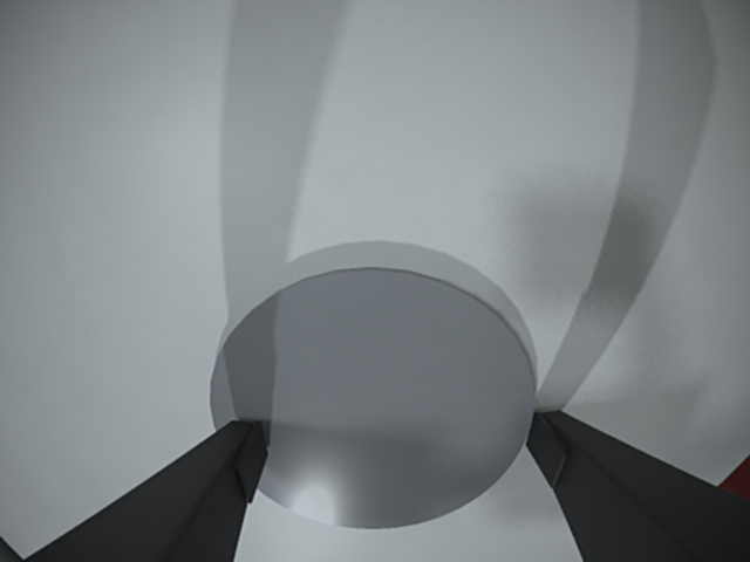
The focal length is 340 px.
Does the robot need to move its hand up or down, as its camera sees things, to point at the coaster at pixel (376, 396)? Up
Give the distance from the end effector fingertips to the point at (120, 436). Measure in inches. 4.3 in
left/right + up/down from the gripper's centerline to the point at (16, 273)
Measure in inches. 5.9 in to the left / 1.9 in up
Fingertips: closer than 2 in to the point at (48, 286)? (yes/no) No
In gripper-forward terms, how far away is the point at (16, 273) from the tips (inches)? 0.3 in
Is the coaster at pixel (376, 396) left or right of the gripper, and by how much (inches)? 0.3 in to the left
